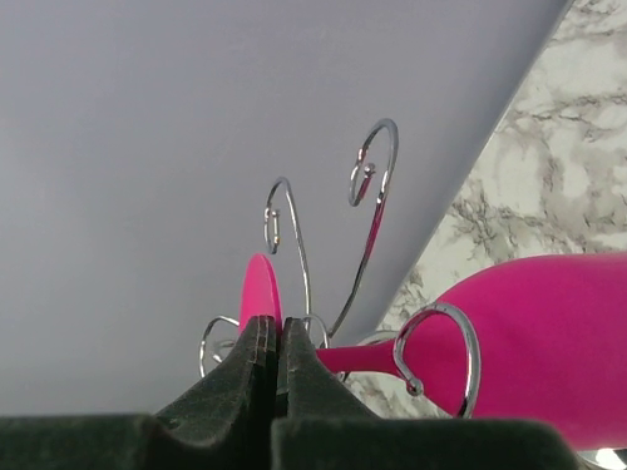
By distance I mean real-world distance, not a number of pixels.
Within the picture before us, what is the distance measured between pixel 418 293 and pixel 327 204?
0.600ft

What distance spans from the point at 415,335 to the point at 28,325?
0.664 meters

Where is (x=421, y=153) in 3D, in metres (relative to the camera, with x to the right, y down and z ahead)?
(0.154, -0.115, 0.712)

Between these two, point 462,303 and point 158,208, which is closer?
point 462,303

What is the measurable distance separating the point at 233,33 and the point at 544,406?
1.772 ft

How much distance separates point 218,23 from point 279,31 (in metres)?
0.071

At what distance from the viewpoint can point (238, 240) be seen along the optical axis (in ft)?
2.291

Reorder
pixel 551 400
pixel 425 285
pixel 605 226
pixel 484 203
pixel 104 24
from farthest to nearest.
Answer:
pixel 425 285
pixel 484 203
pixel 104 24
pixel 605 226
pixel 551 400

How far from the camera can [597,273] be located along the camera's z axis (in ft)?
0.604

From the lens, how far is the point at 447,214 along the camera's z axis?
2.317 ft

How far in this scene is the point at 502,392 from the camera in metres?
0.167

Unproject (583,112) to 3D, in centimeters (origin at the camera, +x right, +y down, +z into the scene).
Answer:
(29.7, -13.5, 55.2)

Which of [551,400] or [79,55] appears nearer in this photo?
[551,400]

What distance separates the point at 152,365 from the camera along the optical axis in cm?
75.3

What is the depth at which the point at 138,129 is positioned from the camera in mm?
601

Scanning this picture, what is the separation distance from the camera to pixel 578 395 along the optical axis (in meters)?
0.165

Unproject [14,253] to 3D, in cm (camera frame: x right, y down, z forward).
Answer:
(-38.9, 2.4, 62.2)

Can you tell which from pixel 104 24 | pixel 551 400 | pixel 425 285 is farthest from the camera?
pixel 425 285

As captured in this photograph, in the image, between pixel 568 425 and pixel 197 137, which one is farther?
pixel 197 137

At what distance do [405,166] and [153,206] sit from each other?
35.5cm

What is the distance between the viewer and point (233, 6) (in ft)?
1.879

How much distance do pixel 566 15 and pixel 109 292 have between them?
69.5 centimetres

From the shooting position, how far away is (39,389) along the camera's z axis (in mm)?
718
